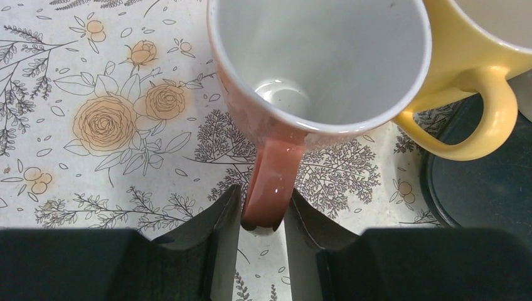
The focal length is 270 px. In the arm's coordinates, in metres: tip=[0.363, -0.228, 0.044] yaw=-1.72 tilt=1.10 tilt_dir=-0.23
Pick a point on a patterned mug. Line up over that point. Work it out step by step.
Patterned mug: at (322, 61)
Going straight down, the gripper lands at: (263, 187)
Error right in the picture ≈ 0.032 m
Error up in the picture ≈ 0.071 m
Picture right, in the arm's axes = (cos(yaw), sin(yaw)) = (cos(-1.72), sin(-1.72)) = (-0.149, -0.989)
Picture up, in the arm's axes = (-sin(yaw), cos(yaw)) = (0.989, -0.149)
Move = error right * picture right + error up * picture up = 0.032 * (-0.149, -0.989) + 0.071 * (0.989, -0.149) = (0.065, -0.042) m
New position = tip + move = (0.363, -0.228) + (0.065, -0.042) = (0.428, -0.270) m
Distance to move = sqrt(0.065^2 + (-0.042)^2) = 0.077 m
Lined up before moving (within 0.02 m)? 0.077 >= 0.02, so no
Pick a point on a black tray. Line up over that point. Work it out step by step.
Black tray: at (477, 190)
Going straight down, the gripper lands at: (263, 187)
Error right in the picture ≈ 0.169 m
Error up in the picture ≈ 0.002 m
Picture right, in the arm's axes = (cos(yaw), sin(yaw)) = (cos(-1.72), sin(-1.72)) = (-0.149, -0.989)
Picture up, in the arm's axes = (-sin(yaw), cos(yaw)) = (0.989, -0.149)
Move = error right * picture right + error up * picture up = 0.169 * (-0.149, -0.989) + 0.002 * (0.989, -0.149) = (-0.023, -0.167) m
New position = tip + move = (0.363, -0.228) + (-0.023, -0.167) = (0.340, -0.395) m
Distance to move = sqrt((-0.023)^2 + (-0.167)^2) = 0.169 m
Lined up before moving (within 0.02 m)? 0.169 >= 0.02, so no
